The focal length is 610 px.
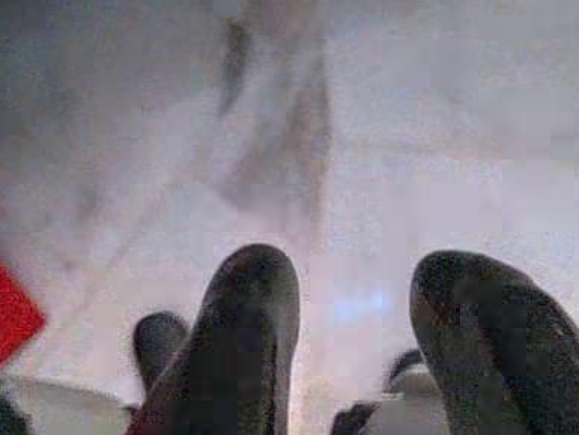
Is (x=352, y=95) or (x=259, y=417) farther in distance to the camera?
(x=352, y=95)

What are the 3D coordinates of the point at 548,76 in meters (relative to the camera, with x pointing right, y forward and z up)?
(0.245, 0.579, 0.134)

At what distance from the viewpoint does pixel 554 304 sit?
0.07m

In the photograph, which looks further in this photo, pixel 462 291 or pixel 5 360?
pixel 5 360

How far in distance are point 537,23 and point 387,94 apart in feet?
0.51

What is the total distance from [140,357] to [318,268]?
211 millimetres

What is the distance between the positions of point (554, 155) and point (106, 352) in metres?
0.51

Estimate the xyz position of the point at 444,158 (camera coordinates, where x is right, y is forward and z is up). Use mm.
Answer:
(151, 592, 57)

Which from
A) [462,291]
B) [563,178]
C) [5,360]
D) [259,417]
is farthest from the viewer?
[5,360]

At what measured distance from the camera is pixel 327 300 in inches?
23.94

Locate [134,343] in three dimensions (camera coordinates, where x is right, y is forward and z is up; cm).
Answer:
(-16.7, 64.0, -13.6)

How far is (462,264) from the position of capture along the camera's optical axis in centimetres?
9.3

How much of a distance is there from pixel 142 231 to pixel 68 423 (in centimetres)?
33.4

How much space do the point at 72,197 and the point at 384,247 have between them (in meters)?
0.35

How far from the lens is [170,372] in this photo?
6.7 cm

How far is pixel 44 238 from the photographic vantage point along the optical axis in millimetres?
683

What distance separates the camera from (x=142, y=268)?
2.139ft

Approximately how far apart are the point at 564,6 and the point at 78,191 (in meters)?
0.54

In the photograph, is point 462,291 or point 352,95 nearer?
point 462,291

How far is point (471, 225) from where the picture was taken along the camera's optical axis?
1.913 feet

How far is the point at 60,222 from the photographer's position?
2.229 ft

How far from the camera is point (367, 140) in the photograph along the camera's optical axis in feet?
2.00

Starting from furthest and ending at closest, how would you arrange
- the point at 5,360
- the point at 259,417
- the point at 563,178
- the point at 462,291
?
1. the point at 5,360
2. the point at 563,178
3. the point at 462,291
4. the point at 259,417
